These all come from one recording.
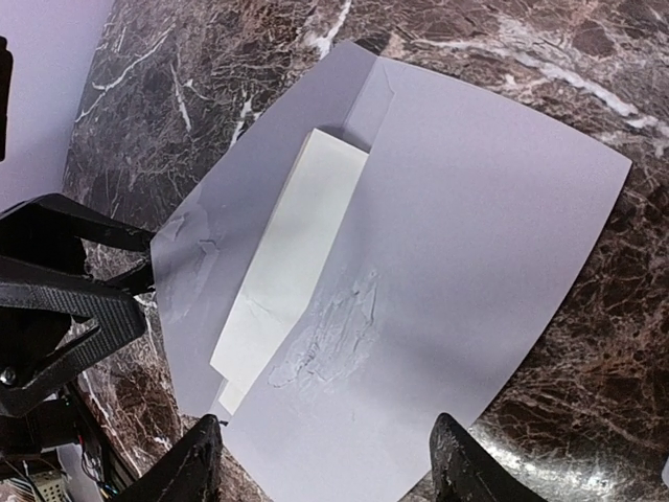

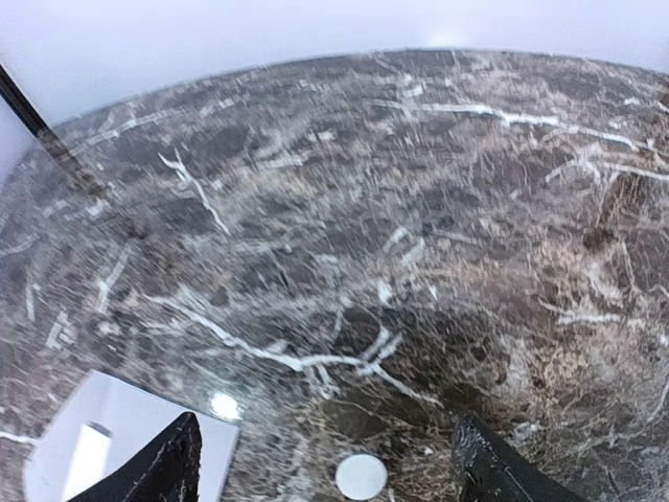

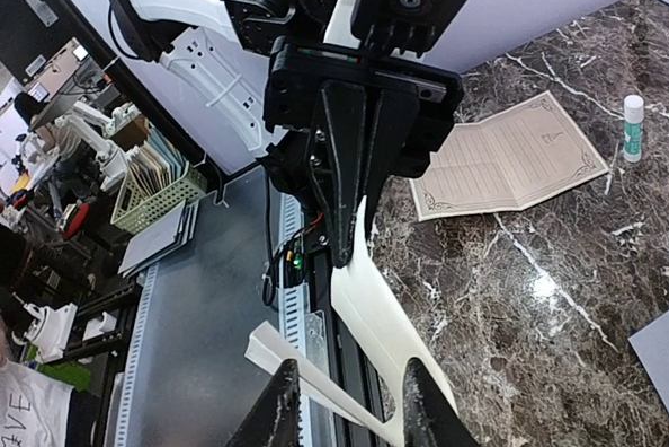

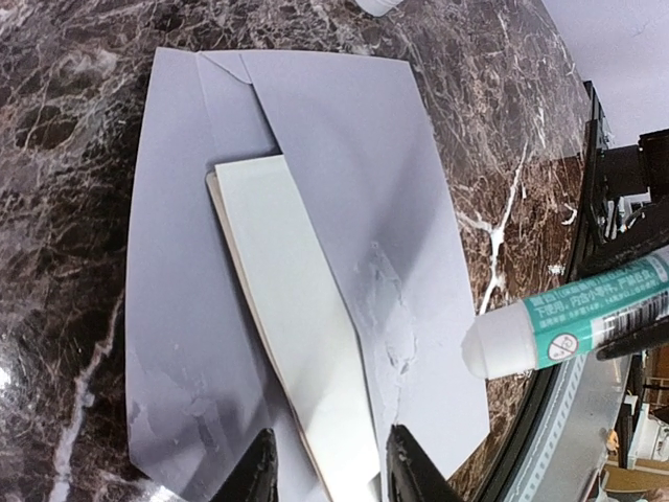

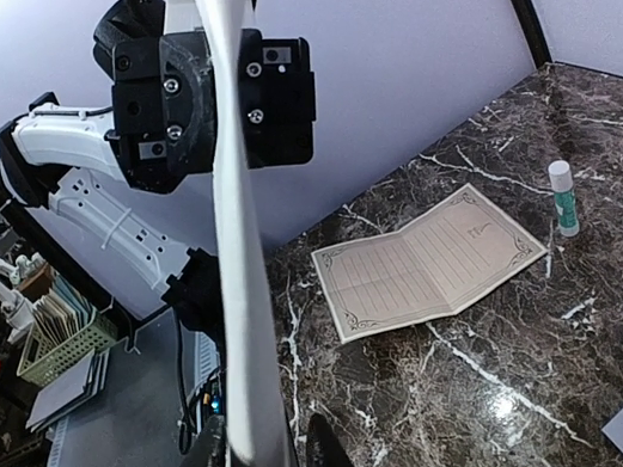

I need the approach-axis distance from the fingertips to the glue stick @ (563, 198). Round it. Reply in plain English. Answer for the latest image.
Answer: Close to 0.26m.
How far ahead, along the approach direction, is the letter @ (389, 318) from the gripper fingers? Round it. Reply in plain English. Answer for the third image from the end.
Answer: 0.05m along the approach axis.
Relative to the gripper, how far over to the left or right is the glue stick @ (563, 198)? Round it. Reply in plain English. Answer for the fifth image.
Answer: Probably 0.30m right.
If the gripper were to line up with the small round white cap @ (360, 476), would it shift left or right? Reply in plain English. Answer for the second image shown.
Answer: Easy: right.
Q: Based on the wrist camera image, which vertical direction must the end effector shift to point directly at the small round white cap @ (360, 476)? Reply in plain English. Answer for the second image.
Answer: Shift down, then it points at the small round white cap @ (360, 476).
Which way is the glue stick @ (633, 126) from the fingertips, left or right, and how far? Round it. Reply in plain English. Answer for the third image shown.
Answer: Should be 0.32m right.
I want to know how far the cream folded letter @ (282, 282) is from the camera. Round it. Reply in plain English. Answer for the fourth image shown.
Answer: Around 0.11m.
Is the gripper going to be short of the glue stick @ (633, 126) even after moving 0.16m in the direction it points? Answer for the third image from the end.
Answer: Yep
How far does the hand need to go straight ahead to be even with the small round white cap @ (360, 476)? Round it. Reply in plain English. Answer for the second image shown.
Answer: 0.03m in the pointing direction.
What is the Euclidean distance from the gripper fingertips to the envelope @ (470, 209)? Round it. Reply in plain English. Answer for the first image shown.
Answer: Roughly 0.09m.
